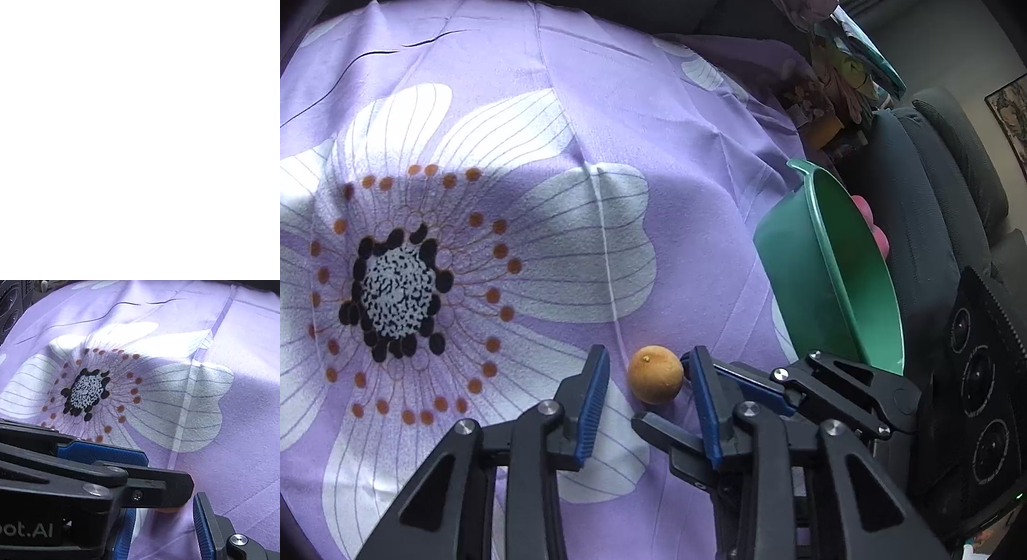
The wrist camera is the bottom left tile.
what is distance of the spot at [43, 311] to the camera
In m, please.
0.405 m
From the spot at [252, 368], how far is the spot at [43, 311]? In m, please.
0.435 m
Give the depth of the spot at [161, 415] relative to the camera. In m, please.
0.161 m
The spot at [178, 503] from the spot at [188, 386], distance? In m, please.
0.087 m
